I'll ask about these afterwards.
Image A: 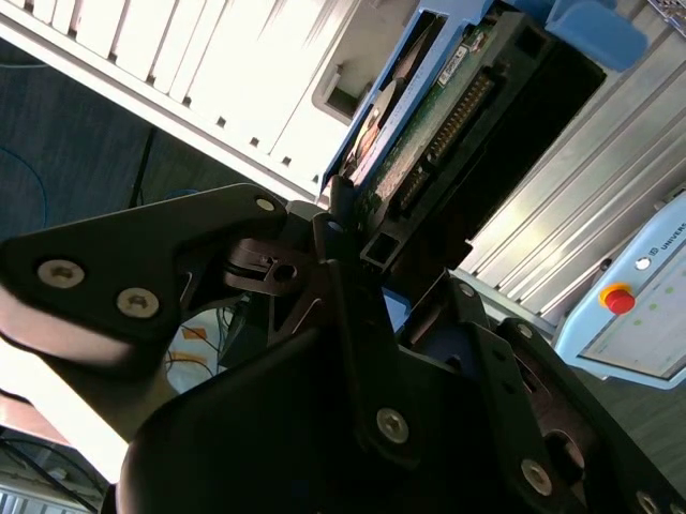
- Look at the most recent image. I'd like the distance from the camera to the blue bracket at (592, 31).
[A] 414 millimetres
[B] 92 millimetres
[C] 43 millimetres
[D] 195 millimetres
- B
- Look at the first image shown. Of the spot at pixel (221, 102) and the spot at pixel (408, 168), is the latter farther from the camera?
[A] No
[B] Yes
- A
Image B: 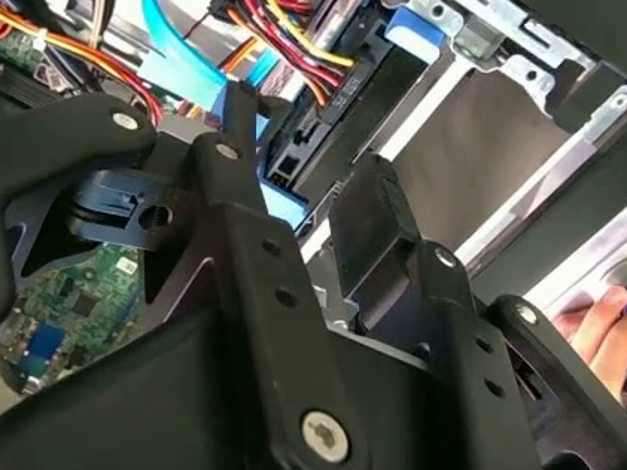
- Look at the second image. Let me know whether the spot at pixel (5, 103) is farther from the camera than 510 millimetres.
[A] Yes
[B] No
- B
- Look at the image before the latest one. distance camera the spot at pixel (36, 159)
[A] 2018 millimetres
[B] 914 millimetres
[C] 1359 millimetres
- C
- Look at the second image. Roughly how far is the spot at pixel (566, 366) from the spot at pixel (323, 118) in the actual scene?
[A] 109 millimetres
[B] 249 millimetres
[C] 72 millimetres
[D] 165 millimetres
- A
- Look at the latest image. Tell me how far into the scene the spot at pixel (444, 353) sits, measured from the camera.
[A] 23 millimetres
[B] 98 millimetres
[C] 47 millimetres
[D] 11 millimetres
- B
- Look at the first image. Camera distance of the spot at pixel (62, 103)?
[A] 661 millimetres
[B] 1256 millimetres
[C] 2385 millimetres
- B
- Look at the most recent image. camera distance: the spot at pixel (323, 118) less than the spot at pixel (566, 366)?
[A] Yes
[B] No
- B
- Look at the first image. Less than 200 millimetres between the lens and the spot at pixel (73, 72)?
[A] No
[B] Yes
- A
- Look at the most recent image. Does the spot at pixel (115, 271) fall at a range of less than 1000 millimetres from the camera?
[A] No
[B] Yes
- B
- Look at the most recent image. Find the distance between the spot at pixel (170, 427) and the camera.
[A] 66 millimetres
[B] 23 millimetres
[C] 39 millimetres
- A
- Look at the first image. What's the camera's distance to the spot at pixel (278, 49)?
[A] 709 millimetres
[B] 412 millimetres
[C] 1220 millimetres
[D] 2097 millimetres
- B
